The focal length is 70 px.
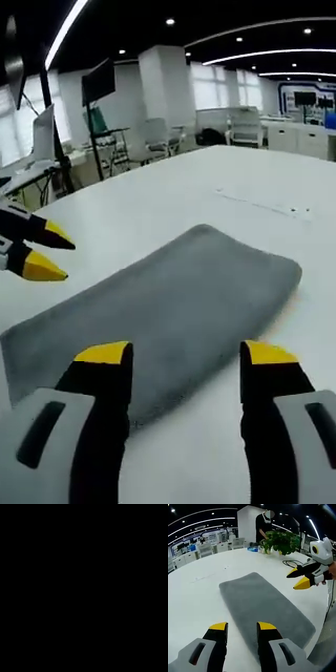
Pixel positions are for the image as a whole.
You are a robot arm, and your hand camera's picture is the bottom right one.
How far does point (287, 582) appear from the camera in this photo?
1.177 ft

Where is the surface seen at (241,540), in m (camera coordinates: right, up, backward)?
(-0.354, 1.801, -2.384)

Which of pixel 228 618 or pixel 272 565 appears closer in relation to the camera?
pixel 228 618

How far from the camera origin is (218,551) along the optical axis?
2.234 m

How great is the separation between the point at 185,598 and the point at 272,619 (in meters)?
0.370

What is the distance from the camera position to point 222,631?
72 mm

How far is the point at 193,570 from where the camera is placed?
478 millimetres

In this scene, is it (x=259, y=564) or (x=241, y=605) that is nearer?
(x=241, y=605)

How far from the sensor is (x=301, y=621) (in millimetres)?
176

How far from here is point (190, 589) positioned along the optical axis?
29.3 centimetres

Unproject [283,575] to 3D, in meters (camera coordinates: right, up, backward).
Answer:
(0.188, 0.076, -0.412)

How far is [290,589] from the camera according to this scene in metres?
0.316

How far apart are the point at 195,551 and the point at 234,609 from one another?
2.722 m

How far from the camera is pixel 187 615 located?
181 mm

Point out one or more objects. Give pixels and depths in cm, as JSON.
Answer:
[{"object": "table", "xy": [188, 598], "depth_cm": 24.3}, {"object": "towel", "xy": [263, 603], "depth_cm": 24.9}]

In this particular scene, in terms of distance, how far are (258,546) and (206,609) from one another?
0.835m

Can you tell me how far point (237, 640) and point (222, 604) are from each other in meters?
0.134

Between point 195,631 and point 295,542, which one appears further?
point 295,542
